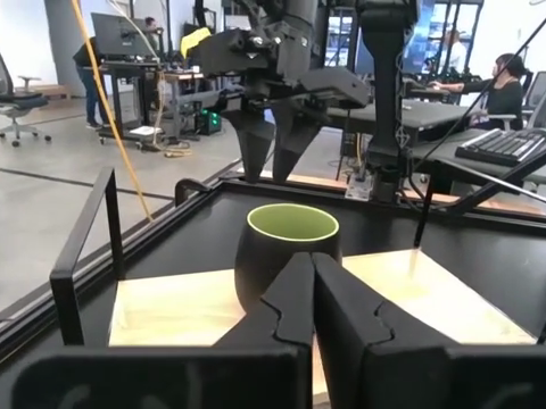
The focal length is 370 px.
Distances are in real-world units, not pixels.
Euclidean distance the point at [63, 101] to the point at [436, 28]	535cm
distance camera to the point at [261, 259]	31cm
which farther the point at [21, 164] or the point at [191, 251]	The point at [21, 164]
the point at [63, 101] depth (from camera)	577cm
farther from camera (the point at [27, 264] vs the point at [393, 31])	The point at [27, 264]
